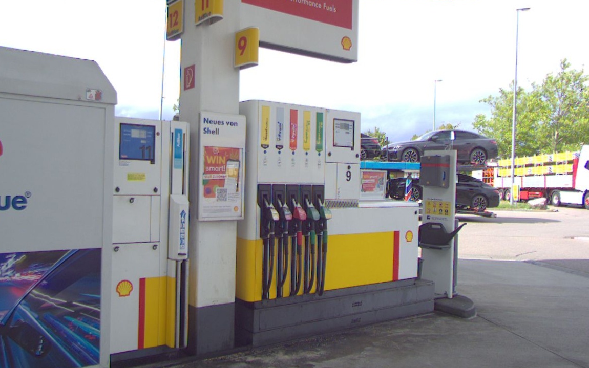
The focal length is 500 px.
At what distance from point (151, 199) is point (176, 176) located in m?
0.28

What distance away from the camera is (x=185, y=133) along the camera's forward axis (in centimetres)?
423

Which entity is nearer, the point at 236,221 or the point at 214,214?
the point at 214,214

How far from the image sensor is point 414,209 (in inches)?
237

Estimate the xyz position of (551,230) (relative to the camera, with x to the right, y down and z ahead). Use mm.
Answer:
(8490, 1485, 18320)

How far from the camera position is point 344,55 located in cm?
538

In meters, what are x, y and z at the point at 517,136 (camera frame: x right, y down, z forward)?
(30.36, -6.42, 75.06)

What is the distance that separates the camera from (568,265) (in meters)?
10.6

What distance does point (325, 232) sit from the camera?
5.02m

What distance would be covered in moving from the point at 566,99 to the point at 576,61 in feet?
18.6

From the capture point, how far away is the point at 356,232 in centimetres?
530

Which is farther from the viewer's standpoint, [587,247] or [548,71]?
[548,71]

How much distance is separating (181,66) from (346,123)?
1.79 meters

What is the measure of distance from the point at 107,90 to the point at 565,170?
38.5 meters

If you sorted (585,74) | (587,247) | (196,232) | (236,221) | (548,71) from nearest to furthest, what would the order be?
(196,232)
(236,221)
(587,247)
(585,74)
(548,71)

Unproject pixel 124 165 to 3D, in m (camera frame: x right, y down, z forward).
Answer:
(-1.30, -0.13, 3.70)

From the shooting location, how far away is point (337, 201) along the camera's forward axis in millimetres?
5209

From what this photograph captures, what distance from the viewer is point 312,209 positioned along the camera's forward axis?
15.7 feet

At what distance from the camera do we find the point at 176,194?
3959 millimetres

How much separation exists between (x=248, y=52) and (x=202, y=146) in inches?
33.1

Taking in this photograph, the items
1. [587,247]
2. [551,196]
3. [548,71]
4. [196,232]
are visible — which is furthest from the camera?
[548,71]

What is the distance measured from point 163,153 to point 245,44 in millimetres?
1102

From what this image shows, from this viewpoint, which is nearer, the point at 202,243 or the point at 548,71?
the point at 202,243
